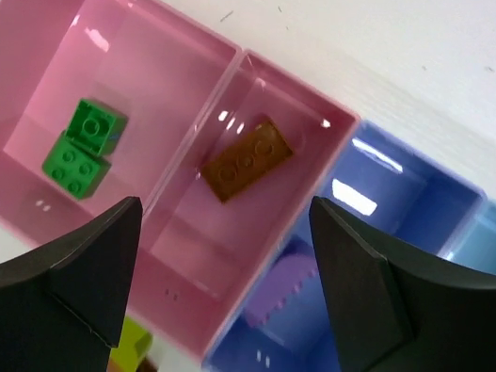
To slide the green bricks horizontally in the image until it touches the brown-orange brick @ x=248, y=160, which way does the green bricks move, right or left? Right
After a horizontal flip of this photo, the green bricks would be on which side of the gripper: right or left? Right
